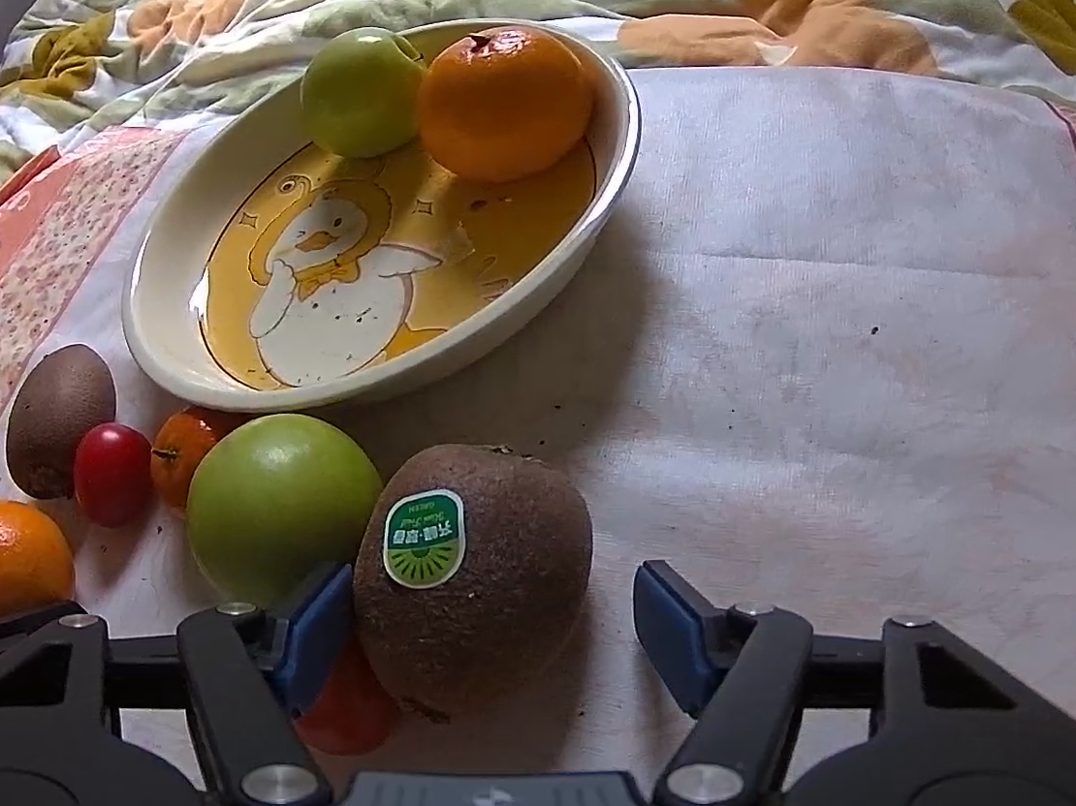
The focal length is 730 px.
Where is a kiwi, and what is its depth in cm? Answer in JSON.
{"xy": [449, 649], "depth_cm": 12.3}
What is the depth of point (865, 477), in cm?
16.6
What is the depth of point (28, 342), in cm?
33.2
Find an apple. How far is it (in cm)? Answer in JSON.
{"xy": [363, 77], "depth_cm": 25.9}
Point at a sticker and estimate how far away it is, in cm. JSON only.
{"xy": [422, 541], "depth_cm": 12.9}
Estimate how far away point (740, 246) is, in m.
0.219
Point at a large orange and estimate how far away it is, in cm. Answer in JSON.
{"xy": [503, 108], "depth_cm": 22.4}
